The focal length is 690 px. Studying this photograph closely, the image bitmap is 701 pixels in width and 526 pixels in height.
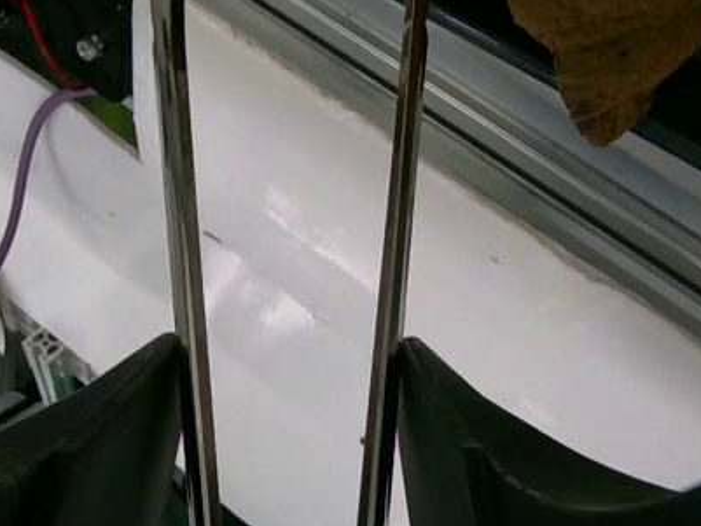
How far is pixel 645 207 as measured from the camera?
0.234 meters

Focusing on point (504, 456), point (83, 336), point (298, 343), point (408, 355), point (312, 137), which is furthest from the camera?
point (83, 336)

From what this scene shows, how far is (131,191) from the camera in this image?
0.412 m

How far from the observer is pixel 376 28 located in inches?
9.77

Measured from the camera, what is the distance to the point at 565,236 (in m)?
0.250

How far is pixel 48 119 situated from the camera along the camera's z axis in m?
0.415

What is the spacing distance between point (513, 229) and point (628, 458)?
12.2 centimetres

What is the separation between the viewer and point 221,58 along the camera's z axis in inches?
11.02

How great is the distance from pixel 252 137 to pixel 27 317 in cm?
54.9

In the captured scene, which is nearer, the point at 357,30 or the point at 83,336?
the point at 357,30

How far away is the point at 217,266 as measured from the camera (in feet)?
1.350

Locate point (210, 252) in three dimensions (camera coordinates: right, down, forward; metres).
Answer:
(-0.084, -0.006, 0.407)

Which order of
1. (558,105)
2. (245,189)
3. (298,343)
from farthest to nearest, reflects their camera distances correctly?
(298,343)
(245,189)
(558,105)

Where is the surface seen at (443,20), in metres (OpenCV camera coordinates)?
(0.026, -0.070, 0.198)

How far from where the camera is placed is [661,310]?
242 mm

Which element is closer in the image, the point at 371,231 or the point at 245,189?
the point at 371,231

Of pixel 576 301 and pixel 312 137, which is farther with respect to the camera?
pixel 312 137

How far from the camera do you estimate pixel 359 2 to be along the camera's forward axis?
9.59 inches

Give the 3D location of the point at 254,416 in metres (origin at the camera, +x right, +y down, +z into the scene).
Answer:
(-0.076, 0.121, 0.536)

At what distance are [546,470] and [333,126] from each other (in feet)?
0.686

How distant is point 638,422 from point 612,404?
0.012 m

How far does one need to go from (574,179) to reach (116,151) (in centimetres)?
26.3

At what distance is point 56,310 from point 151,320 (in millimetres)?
179
